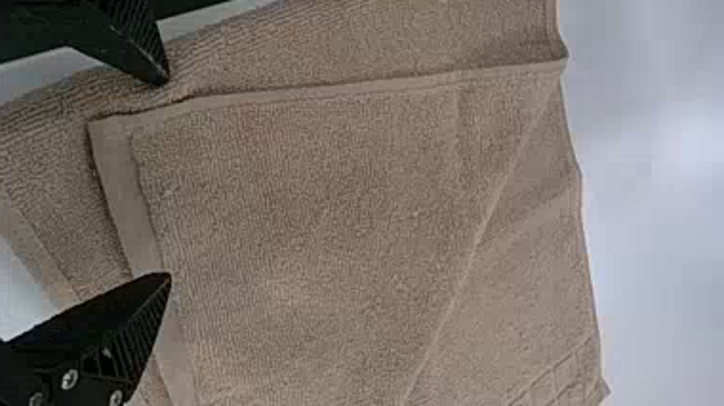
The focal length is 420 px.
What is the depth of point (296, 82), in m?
0.223
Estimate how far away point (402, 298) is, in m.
0.269
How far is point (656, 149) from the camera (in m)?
0.379
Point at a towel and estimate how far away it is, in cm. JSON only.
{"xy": [321, 223], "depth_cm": 23.9}
